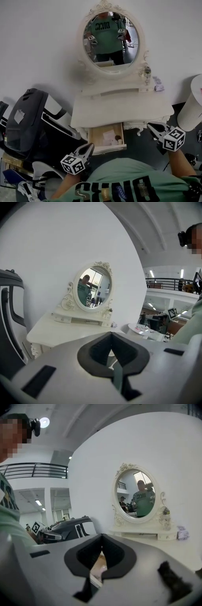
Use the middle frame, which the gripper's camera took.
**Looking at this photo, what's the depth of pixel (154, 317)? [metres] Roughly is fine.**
It's about 0.24 metres away.

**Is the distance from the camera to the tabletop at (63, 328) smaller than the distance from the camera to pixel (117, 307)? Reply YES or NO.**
YES.

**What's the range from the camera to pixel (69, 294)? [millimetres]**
I'd say 638 millimetres.

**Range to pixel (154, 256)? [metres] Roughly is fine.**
The camera is 2.64 metres from pixel (154, 256).

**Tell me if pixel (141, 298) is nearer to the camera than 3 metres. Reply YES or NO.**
YES.

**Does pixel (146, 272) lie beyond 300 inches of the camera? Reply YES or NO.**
NO.

